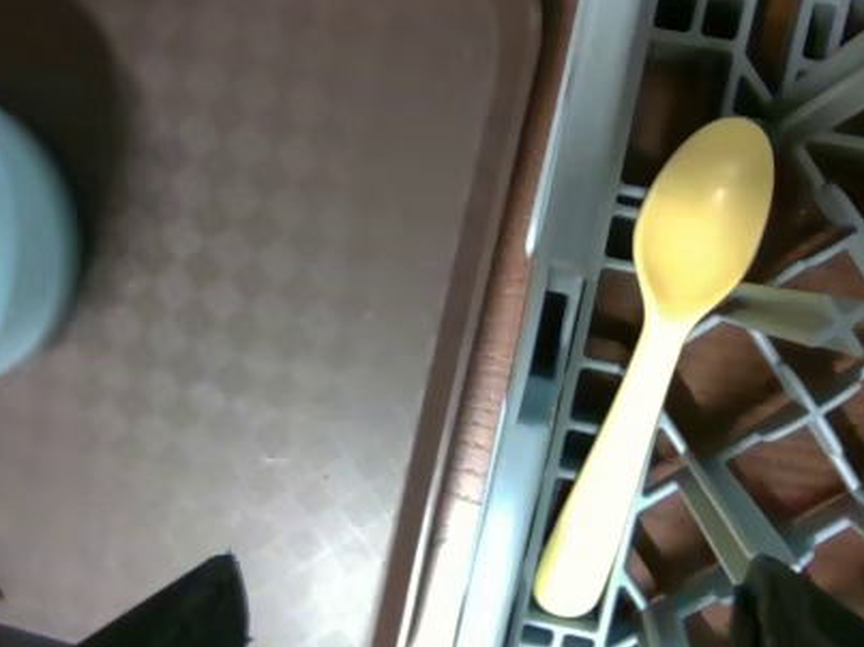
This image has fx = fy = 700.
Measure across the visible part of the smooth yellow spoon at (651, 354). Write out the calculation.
Real span ≈ 15.5 cm
Edges: (554, 614), (740, 118)
Span in pixels = √((740 − 554)² + (614 − 118)²) = 530 px
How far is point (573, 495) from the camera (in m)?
0.213
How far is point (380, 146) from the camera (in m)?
0.226
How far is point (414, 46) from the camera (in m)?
0.221
